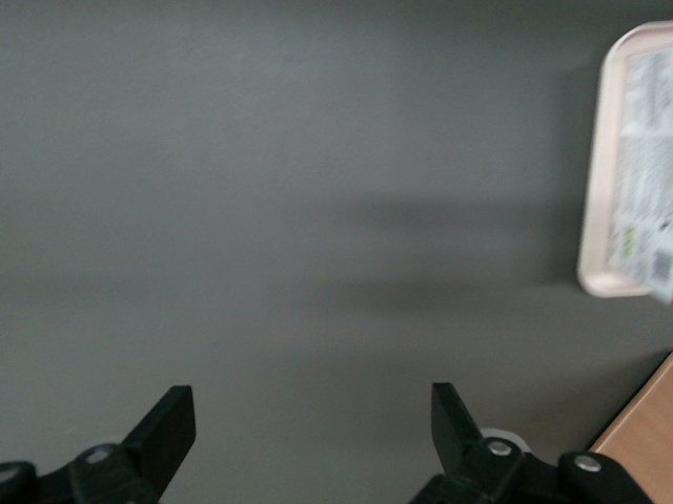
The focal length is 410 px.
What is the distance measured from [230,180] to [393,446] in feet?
1.26

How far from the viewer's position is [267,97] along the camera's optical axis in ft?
1.28

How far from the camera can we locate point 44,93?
1.280 feet

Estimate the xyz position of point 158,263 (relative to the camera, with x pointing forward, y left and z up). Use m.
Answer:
(0.443, 0.197, -0.006)

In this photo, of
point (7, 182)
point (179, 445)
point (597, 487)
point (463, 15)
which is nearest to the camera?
point (597, 487)

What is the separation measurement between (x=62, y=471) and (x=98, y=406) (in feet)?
1.55

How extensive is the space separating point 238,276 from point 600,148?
1.303 feet

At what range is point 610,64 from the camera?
1.248 ft

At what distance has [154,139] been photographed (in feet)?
1.32

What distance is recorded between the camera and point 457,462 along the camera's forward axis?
0.364 feet

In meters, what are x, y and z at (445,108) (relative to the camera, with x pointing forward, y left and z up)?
(0.395, -0.103, 0.145)

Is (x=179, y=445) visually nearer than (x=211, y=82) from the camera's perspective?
Yes

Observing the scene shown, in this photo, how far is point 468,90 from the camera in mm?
391

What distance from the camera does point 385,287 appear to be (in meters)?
0.45

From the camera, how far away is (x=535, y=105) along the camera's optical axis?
15.56 inches

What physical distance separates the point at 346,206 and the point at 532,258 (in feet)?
0.69

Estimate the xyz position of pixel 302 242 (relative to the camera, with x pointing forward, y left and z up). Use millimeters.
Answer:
(436, 40, 17)

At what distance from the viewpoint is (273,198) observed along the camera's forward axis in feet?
1.38

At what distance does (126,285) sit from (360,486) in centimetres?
39.2

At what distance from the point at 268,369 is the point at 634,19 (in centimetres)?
51.1

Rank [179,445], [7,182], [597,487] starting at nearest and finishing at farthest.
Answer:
[597,487]
[179,445]
[7,182]

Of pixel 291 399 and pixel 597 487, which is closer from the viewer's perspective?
pixel 597 487

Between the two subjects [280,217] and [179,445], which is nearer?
[179,445]
